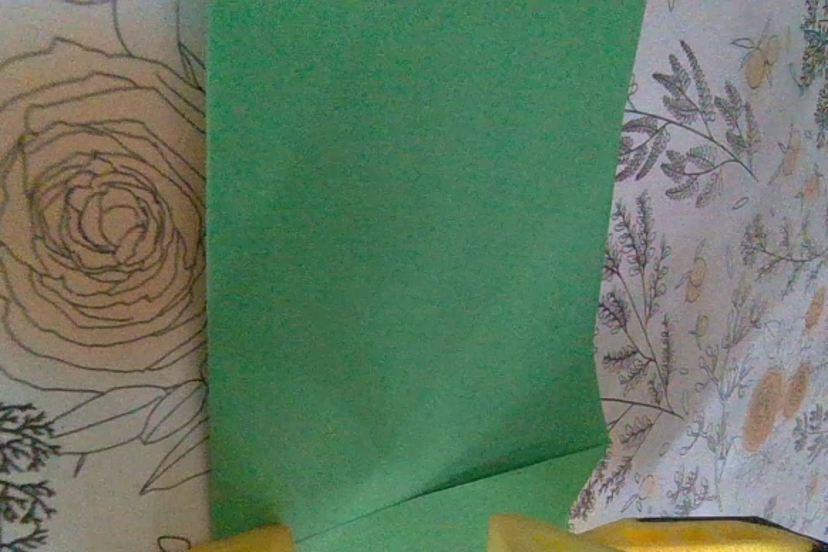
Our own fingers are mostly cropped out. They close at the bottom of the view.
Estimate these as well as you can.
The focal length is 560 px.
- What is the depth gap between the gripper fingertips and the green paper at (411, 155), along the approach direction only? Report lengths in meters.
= 0.026
